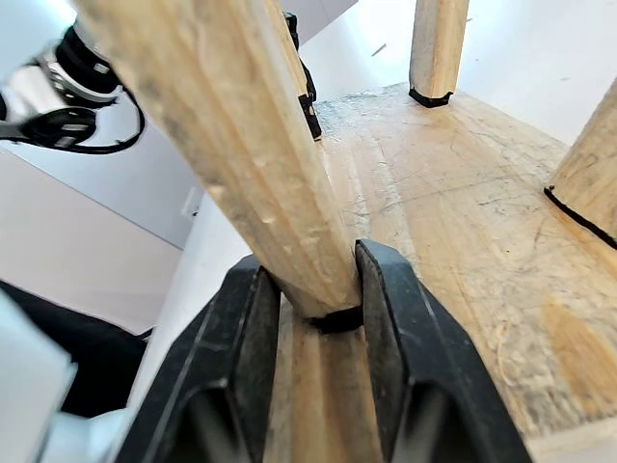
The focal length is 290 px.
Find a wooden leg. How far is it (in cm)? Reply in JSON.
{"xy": [440, 21], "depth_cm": 18.4}
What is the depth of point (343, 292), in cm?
8.4
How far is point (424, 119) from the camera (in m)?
0.208
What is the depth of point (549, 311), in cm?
8.3
